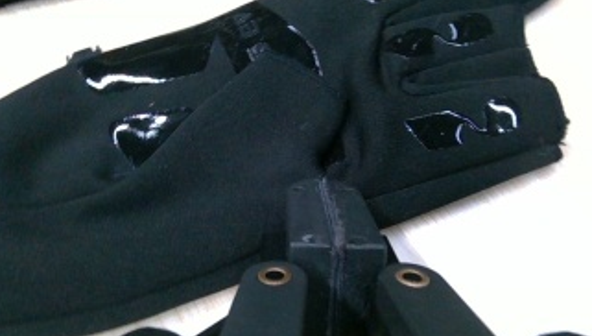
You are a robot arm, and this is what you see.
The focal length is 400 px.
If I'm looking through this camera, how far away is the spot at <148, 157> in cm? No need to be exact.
About 12 cm
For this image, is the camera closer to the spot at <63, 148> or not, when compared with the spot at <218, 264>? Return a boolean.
False
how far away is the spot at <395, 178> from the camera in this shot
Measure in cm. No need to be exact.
About 12 cm
